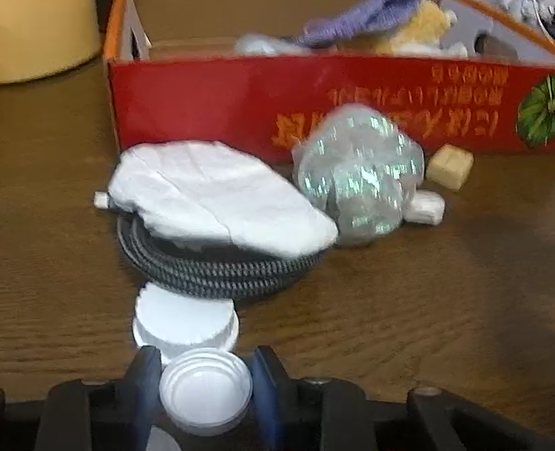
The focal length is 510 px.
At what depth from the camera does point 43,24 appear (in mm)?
376

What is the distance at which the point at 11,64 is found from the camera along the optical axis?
379mm

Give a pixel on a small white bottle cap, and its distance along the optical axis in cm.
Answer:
[206,399], 12.9 cm

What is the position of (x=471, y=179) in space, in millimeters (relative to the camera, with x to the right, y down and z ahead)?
(122, -28, 301)

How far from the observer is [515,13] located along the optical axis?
2.154 ft

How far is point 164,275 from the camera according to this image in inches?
7.26

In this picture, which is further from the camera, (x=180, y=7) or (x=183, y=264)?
(x=180, y=7)

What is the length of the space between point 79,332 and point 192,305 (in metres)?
0.051

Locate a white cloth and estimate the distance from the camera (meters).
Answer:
(218, 205), 0.203 meters

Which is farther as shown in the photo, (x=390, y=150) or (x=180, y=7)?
(x=180, y=7)

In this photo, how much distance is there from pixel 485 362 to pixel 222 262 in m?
0.116

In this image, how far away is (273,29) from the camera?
0.467 m

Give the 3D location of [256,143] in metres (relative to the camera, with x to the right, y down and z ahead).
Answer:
(-0.011, -0.046, 0.285)

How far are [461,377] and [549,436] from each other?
4.5cm

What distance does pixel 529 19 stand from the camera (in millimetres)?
658

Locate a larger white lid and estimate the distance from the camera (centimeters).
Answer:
[186,319], 18.0 centimeters

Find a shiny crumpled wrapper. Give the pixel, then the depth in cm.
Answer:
(361,178), 21.6 cm

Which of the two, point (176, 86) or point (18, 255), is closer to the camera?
point (18, 255)

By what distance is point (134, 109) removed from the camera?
0.254m

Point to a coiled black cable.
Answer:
(211, 266)

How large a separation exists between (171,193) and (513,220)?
0.193 meters

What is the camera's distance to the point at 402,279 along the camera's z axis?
0.229 metres
